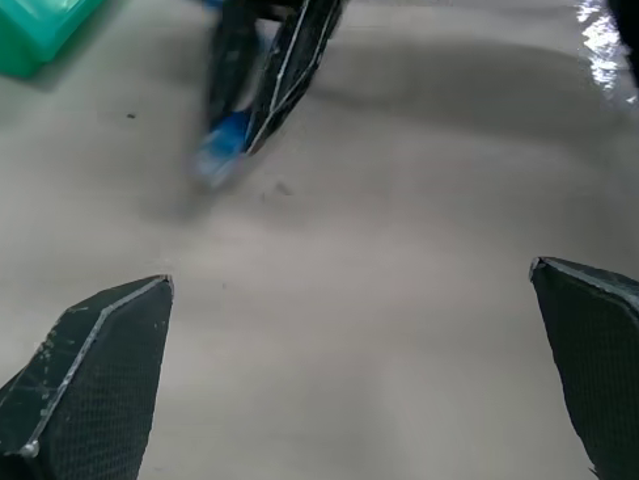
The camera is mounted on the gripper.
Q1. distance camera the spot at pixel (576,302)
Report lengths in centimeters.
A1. 8.6 centimeters

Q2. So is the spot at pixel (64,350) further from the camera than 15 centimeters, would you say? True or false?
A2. false

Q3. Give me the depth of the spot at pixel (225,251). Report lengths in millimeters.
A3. 185 millimeters

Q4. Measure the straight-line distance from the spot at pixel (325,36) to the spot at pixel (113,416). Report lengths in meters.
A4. 0.178 meters

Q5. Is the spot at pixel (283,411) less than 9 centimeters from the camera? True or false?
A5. false

